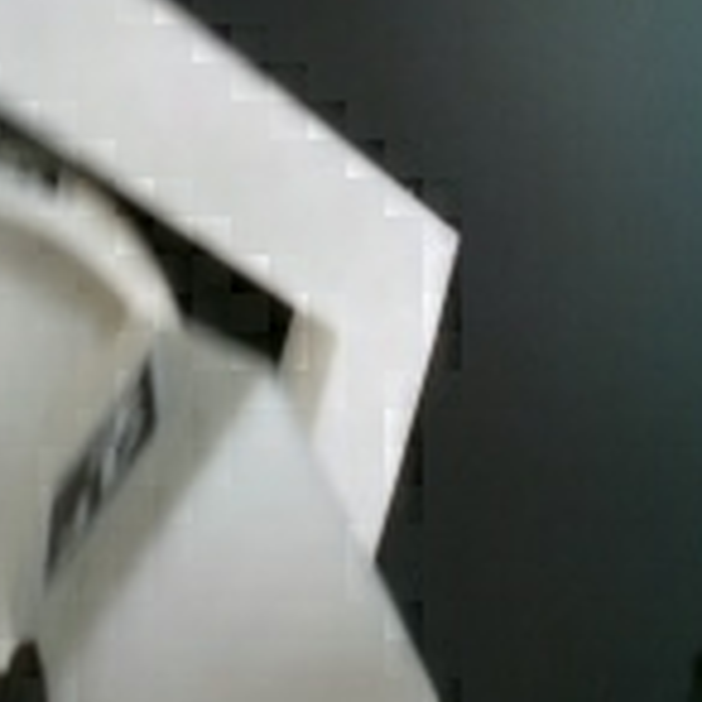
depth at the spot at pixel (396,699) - 9.7 cm
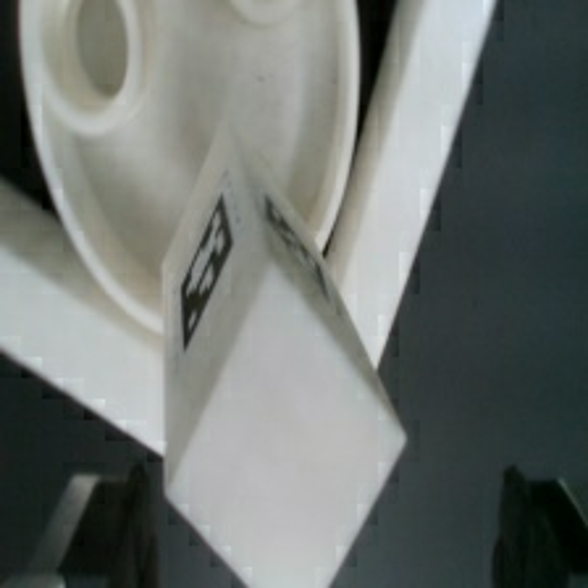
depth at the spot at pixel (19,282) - 13.4 cm
